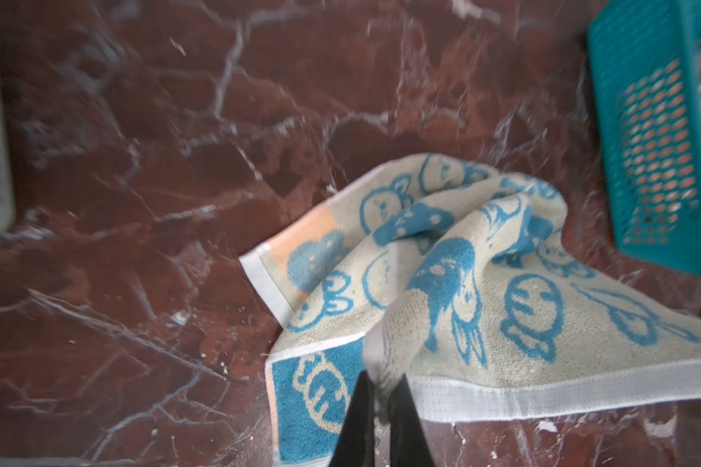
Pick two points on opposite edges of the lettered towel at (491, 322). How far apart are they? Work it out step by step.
True span ≈ 20.0 cm
Endpoints: (460, 160), (510, 418)
Apparent span = √((510 − 460)² + (418 − 160)²) = 263 px
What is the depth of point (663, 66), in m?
0.266
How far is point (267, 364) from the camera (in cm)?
22.3
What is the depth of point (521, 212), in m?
0.192
